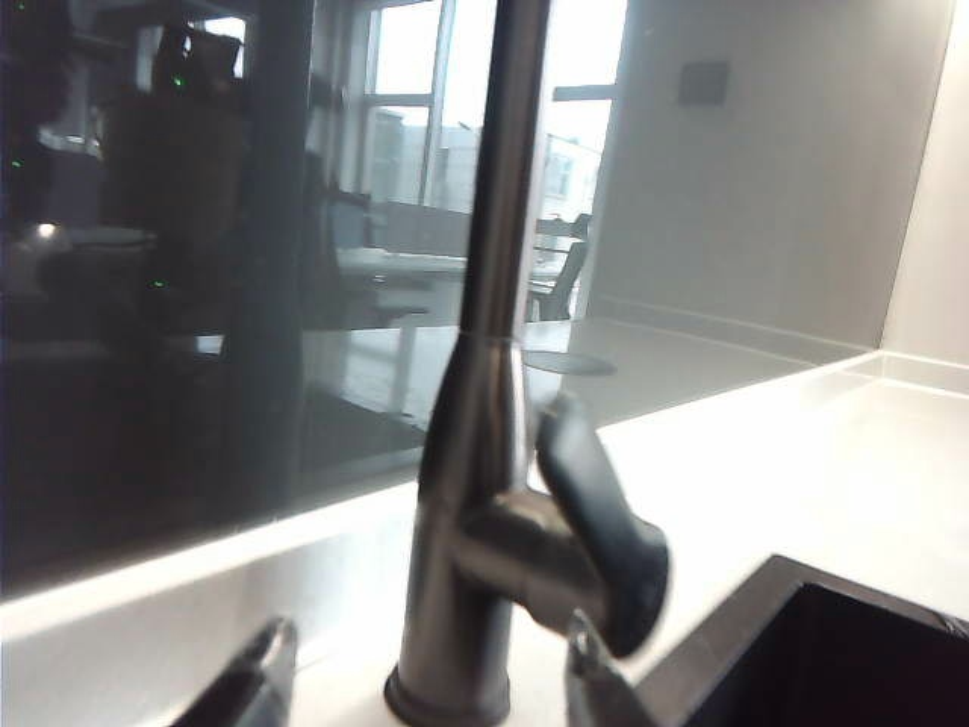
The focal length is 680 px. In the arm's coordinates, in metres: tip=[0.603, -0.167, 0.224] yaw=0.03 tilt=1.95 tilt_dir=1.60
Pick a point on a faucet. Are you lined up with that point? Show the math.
Faucet: pixel (477, 502)
Going straight down, the gripper lands: below the picture
Gap right in the picture ~ 0.004 m
Gap up in the picture ~ 0.139 m
Picture right, in the arm's axes = (cos(yaw), sin(yaw)) = (cos(0.03), sin(0.03)) = (1.000, 0.030)
Picture up, in the arm's axes = (-sin(yaw), cos(yaw)) = (-0.030, 1.000)
Move = gap right * picture right + gap up * picture up = 0.004 * (1.000, 0.030) + 0.139 * (-0.030, 1.000) = (0.000, 0.139) m
Target = tip + move = (0.603, -0.167) + (0.000, 0.139) = (0.603, -0.028) m
Length of the move = sqrt(0.000**2 + 0.139**2) = 0.139 m
Lined up (within 0.02 m)? 0.139 >= 0.02, so no
